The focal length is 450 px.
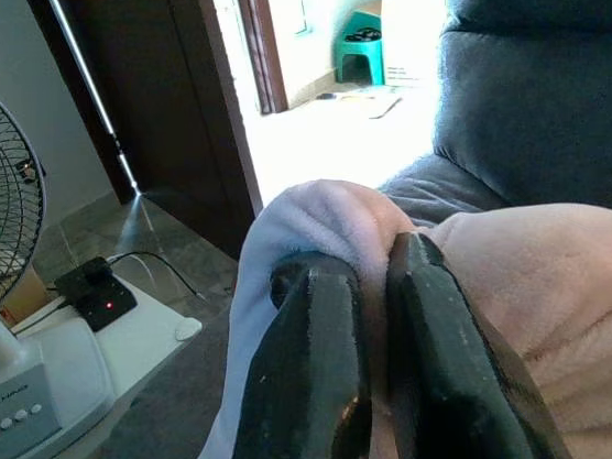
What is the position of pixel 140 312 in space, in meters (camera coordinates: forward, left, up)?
(0.832, 0.309, -0.154)

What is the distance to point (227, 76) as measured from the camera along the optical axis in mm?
983

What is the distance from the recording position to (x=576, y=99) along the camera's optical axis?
52.8 cm

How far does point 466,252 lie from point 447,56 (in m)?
0.627

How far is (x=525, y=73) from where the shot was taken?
1.837ft

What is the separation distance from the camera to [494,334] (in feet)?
0.212

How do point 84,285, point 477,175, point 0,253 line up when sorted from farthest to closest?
point 84,285 → point 477,175 → point 0,253

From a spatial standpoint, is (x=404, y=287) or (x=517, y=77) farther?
(x=517, y=77)

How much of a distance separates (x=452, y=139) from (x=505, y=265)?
0.601 m

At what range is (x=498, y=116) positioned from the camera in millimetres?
587

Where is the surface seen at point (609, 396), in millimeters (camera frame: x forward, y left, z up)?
(91, -62, -34)

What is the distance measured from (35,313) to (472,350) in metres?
0.950

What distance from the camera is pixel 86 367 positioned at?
69.8 cm

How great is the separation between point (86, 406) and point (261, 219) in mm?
659

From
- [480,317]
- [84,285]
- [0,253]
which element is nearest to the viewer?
[480,317]

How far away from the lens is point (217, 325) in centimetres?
43.8

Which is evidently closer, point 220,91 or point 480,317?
point 480,317

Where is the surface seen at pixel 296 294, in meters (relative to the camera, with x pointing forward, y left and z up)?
(0.072, 0.001, -0.010)

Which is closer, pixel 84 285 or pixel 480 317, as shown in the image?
pixel 480 317

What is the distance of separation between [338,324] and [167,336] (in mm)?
771

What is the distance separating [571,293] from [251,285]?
7.1 cm

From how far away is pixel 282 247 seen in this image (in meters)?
0.101

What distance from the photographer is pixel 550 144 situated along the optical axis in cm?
55.0
